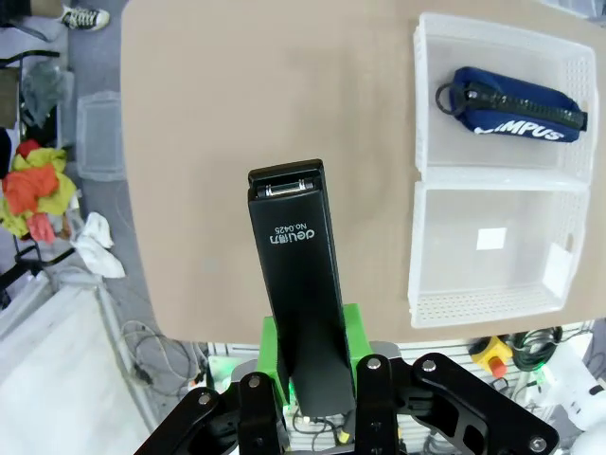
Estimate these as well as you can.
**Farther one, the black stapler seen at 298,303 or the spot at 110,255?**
The spot at 110,255

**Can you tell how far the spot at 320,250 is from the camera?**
12.2 centimetres

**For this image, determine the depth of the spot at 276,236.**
12.1 centimetres

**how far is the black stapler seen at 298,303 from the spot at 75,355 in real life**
172.8 centimetres

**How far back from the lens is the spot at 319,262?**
12.3 centimetres

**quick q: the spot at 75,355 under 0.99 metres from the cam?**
Nope

